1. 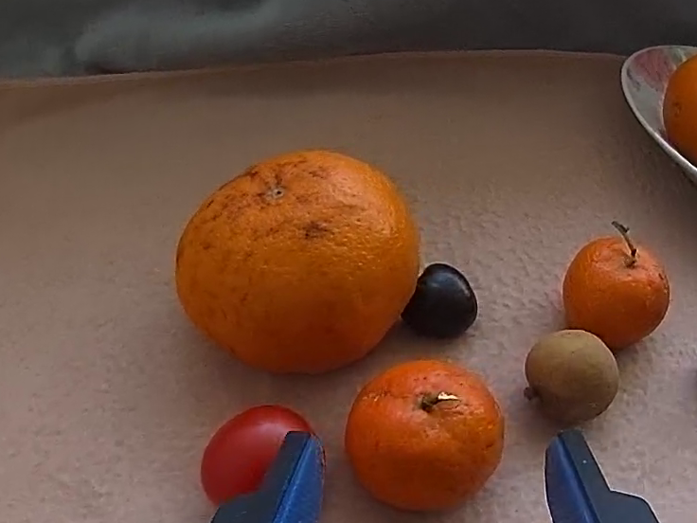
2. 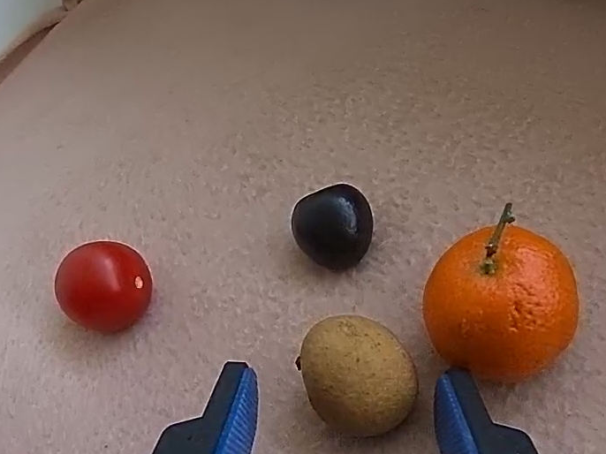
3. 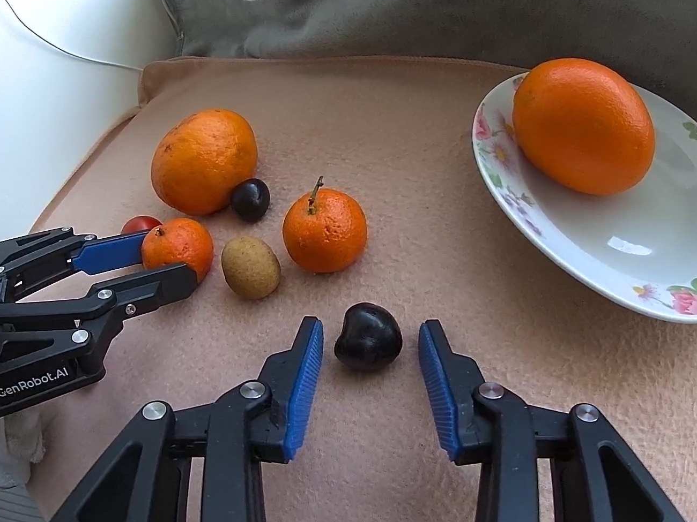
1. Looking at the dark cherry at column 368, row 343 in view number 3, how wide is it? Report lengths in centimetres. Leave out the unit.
2.3
